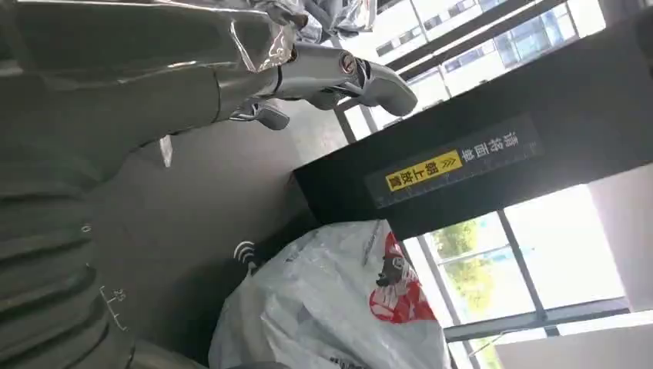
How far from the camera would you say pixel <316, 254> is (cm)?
31.3cm
